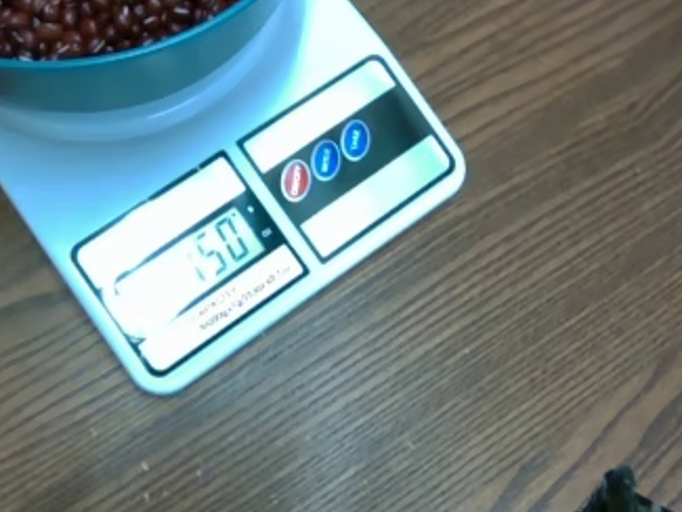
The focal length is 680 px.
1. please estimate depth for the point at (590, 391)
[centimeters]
27.4 cm.
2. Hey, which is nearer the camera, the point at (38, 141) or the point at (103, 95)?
The point at (103, 95).
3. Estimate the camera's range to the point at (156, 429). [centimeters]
24.0 cm.
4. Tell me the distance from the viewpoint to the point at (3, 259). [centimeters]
24.6 cm.
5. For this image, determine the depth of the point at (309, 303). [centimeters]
26.3 cm.
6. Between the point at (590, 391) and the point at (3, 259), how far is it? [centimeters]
23.2 cm.
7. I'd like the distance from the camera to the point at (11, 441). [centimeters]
23.0 cm.
